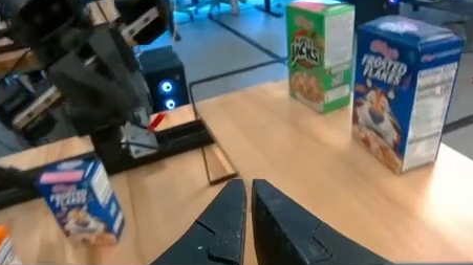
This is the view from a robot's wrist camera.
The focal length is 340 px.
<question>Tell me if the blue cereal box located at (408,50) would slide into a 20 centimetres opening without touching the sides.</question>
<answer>yes</answer>
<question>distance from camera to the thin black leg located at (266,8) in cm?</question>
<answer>460.8 centimetres</answer>
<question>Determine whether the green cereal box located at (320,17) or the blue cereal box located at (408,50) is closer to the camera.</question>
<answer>the blue cereal box</answer>
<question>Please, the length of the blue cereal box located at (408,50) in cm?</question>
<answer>12.7 centimetres</answer>
